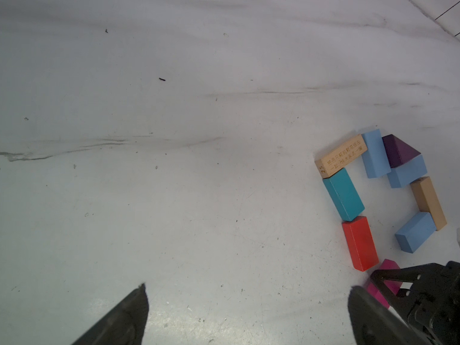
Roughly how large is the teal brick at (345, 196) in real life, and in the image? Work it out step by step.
Physical size ≈ 5.9 cm
Edges: (334, 174), (355, 217)
Size in the image = √((355 − 334)² + (217 − 174)²) = 48 px
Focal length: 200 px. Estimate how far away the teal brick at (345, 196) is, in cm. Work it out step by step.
Distance = focal length × physical size / size in the image = 200 × 5.9 / 48 = 24.6 cm
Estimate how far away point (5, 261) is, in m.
0.17
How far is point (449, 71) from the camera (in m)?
0.36
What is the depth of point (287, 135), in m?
0.26
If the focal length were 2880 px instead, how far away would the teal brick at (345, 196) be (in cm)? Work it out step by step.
Distance = focal length × physical size / size in the image = 2880 × 5.9 / 48 = 354.0 cm
